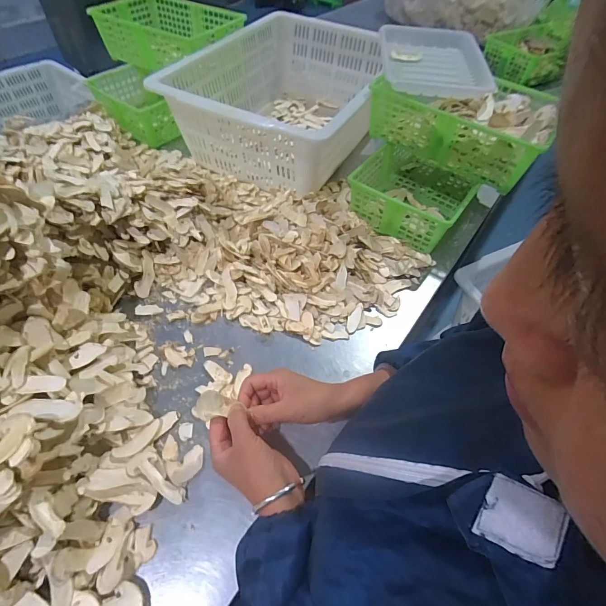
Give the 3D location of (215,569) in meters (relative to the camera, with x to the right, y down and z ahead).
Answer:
(-0.100, 0.302, 0.397)

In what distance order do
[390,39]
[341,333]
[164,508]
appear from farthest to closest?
[390,39]
[341,333]
[164,508]

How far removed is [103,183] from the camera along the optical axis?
1.842 feet

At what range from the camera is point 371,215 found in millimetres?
741

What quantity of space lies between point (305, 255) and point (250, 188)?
250 mm

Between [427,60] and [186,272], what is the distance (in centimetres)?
71.9

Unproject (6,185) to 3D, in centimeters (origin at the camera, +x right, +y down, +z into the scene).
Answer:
(-32.8, -13.0, 38.7)

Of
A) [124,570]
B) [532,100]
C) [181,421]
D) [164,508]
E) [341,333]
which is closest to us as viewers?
[124,570]

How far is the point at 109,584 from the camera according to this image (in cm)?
36.2

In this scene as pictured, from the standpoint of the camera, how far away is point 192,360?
0.546 metres

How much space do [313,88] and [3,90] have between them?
3.807 feet

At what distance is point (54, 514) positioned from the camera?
0.352 m

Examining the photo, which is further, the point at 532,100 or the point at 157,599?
the point at 532,100

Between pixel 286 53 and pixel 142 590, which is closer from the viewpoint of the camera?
pixel 142 590

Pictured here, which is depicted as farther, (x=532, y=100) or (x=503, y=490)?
(x=532, y=100)

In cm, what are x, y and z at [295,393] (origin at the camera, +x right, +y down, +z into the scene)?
(-1.0, 11.0, 42.6)

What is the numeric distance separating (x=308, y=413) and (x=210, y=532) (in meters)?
0.183

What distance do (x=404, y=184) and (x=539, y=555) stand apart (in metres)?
0.839

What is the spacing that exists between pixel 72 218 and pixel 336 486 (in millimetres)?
499

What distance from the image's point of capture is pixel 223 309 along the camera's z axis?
0.599m

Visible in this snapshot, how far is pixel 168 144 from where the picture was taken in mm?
931

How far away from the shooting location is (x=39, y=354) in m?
0.415

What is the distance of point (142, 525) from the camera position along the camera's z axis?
41.3 centimetres
